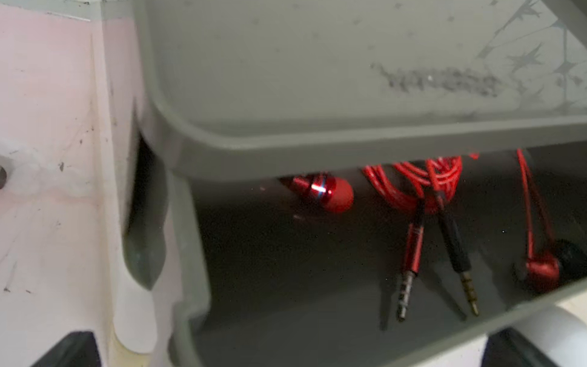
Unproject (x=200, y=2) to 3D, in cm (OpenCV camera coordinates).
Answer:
(-2.2, -4.0, 9.0)

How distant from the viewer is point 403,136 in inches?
3.18

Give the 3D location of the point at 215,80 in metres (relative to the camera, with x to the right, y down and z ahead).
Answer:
(-0.016, -0.020, 0.080)

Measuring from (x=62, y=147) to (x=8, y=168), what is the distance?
3.3cm

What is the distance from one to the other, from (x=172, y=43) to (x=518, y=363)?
9.4 cm

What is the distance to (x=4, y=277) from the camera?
236mm

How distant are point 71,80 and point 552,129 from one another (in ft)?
1.043

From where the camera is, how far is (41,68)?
30.2cm

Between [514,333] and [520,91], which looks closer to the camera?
[514,333]

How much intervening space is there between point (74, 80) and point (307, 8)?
269mm

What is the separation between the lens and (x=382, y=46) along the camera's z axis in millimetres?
108

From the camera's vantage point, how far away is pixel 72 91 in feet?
0.992

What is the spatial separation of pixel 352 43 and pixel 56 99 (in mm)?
271

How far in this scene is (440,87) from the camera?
0.350 feet

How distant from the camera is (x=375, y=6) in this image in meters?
0.118

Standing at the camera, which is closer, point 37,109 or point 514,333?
point 514,333

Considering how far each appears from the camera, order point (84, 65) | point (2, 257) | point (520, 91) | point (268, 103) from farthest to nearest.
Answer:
point (84, 65), point (2, 257), point (520, 91), point (268, 103)

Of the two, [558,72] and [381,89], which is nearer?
[381,89]

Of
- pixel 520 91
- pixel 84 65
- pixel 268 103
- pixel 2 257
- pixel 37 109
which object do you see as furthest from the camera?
pixel 84 65

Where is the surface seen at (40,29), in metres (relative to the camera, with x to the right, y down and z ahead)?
(-0.207, -0.119, 0.318)

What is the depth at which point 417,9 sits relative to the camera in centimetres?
12.7

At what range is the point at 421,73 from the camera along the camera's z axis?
0.107 m

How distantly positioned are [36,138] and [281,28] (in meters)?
0.250
